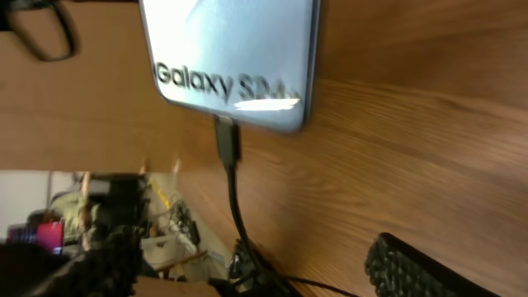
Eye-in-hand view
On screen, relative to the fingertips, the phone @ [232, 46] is higher.
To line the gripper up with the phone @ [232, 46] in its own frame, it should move 11 millimetres left and 64 millimetres up.
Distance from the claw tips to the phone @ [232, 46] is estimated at 72 millimetres.
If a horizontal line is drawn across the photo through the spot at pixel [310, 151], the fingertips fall below it.
